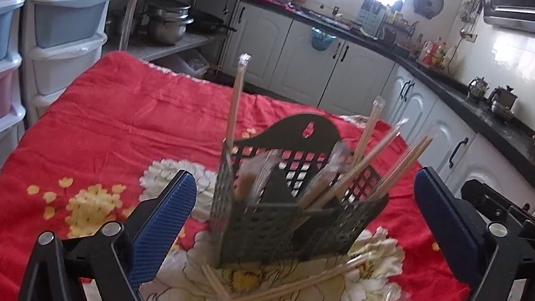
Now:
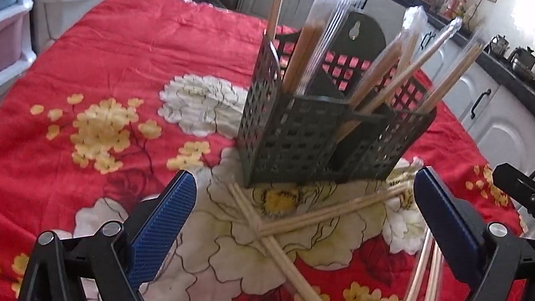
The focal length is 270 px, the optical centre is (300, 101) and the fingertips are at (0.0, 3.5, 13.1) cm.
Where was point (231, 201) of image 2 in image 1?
[203, 279]
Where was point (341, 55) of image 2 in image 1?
[297, 152]
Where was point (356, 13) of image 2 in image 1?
[309, 114]
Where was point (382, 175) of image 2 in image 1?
[344, 249]
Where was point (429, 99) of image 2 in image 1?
[380, 188]
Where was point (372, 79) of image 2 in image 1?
[323, 181]
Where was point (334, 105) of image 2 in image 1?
[285, 208]
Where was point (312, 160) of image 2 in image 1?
[272, 245]
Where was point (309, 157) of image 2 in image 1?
[269, 244]
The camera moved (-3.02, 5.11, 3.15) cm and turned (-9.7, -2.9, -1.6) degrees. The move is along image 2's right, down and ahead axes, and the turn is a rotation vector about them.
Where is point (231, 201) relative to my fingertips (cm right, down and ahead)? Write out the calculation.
Same point in image 1: (203, 279)
Lens distortion: too large to triangulate
Depth ≈ 20.8 cm
Right of the camera ≈ -5.8 cm
Down from the camera ≈ 8.3 cm
Offset = (right, down, depth) - fingertips = (-5.8, 8.3, 20.8) - (0.0, 3.5, 13.1) = (-5.8, 4.8, 7.7) cm
Between the fingers? no
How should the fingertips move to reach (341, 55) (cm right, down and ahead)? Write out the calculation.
Same point in image 1: (297, 152)
Lens distortion: small
Corrected for the turn = (297, 152) rotated by (9.7, 2.9, 1.6) degrees = (310, 106)
Shift in y = 106 - 55 = 51 px
Pixels from centre = 106 - 101 = 5 px
Depth = (focal length · move down - pixels from centre · move ahead) / shift = (270 · 5.11 - 5 · 3.15) / 51 = (1379.7 - 15.75) / 51 = 1363.95 / 51 = 26.7 cm
Right of the camera = (x - centre x) · depth / focal length = (341 - 300) · 26.7 / 270 = 4.1 cm
Down from the camera = (y - centre y) · depth / focal length = (55 - 101) · 26.7 / 270 = -4.5 cm
Offset = (right, down, depth) - fingertips = (4.1, -4.5, 26.7) - (0.0, 3.5, 13.1) = (4.1, -8.0, 13.6) cm
Between the fingers? no
